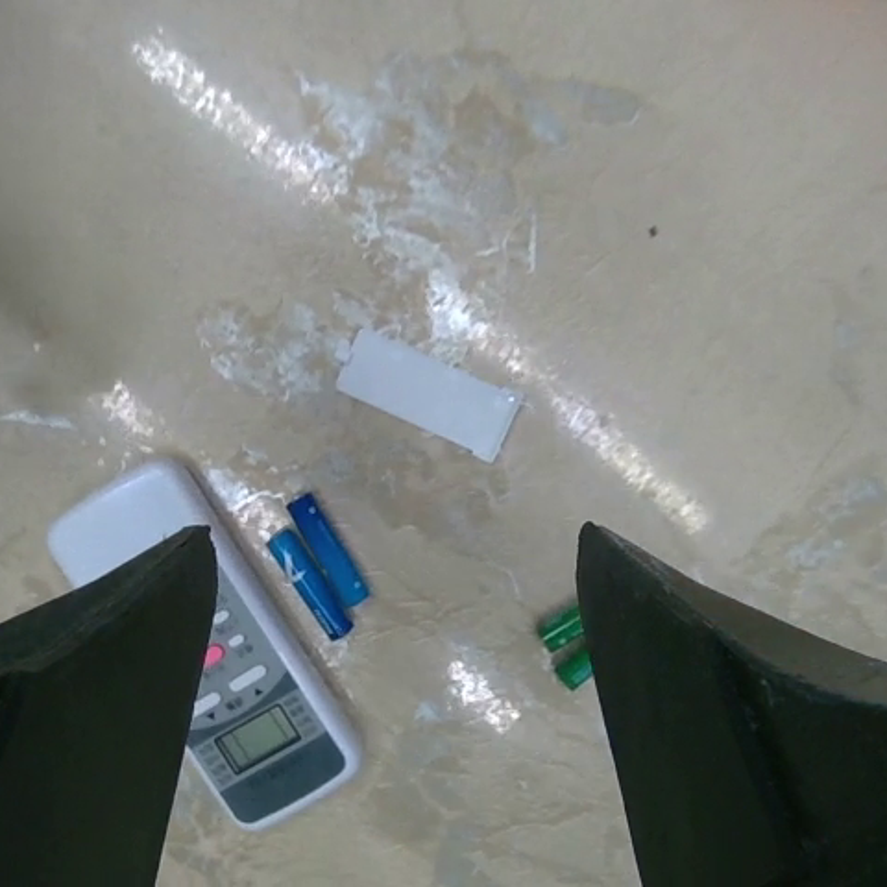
Relative to the end effector, the slim white remote control falls on the left.
The approach depth from the fingertips to the white strip at x=418, y=388 is about 100 millimeters.
